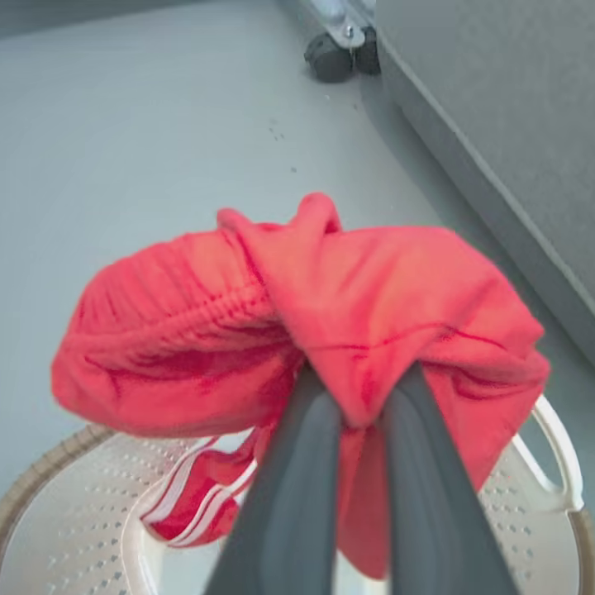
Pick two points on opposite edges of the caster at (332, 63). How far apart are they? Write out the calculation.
True size ≈ 6.6 cm
Endpoints: (307, 45), (348, 75)
Size in pixels = sqrt((348 - 307)^2 + (75 - 45)^2) = 51 px
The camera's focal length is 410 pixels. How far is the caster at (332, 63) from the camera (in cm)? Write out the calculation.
Depth = focal length * true size / size in pixels = 410 * 6.6 / 51 = 53.1 cm
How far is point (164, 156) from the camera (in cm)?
45.7
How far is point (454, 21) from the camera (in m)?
0.35
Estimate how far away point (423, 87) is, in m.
0.42
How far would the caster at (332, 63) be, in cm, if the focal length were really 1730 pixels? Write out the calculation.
Depth = focal length * true size / size in pixels = 1730 * 6.6 / 51 = 223.9 cm
